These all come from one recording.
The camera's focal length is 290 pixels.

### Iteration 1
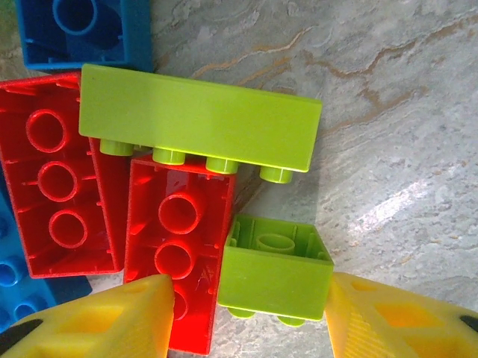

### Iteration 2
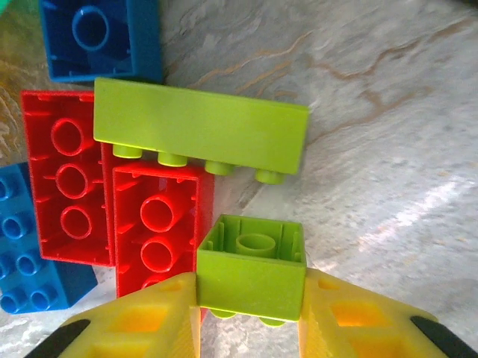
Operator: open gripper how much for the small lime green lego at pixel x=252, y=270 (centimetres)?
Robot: 3.1
